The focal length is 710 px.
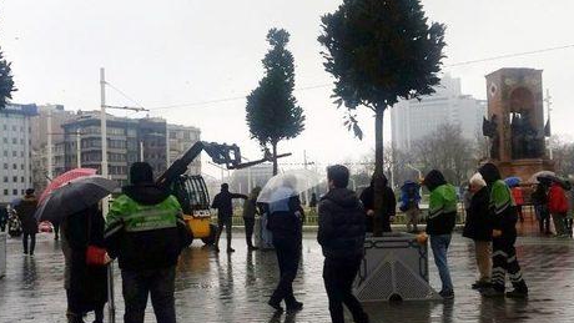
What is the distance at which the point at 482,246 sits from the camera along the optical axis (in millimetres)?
10176

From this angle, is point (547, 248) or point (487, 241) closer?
point (487, 241)

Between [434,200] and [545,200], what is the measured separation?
1327 cm

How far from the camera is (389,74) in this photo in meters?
10.2

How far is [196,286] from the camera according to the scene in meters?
11.7

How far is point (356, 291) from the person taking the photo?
930 centimetres

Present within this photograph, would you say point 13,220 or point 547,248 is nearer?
point 547,248

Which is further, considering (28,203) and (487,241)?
(28,203)

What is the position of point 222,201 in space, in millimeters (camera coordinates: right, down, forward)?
(-1648, 1025, 18115)

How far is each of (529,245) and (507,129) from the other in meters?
16.0

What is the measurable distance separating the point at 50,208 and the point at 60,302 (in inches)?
134

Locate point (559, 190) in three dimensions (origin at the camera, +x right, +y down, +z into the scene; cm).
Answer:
(753, 79, 1954)

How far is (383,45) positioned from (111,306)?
5725 millimetres

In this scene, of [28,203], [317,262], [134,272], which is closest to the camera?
[134,272]

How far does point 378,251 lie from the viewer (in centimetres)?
930

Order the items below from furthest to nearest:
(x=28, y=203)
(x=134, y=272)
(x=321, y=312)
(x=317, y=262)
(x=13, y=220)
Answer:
(x=13, y=220)
(x=28, y=203)
(x=317, y=262)
(x=321, y=312)
(x=134, y=272)

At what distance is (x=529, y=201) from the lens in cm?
2792

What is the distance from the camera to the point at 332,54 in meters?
10.7

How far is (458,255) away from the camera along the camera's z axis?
15.9 meters

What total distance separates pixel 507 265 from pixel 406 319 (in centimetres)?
219

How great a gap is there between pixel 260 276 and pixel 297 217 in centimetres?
390

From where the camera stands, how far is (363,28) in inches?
400

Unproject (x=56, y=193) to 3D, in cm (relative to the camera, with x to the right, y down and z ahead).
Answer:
(-245, 35, 751)
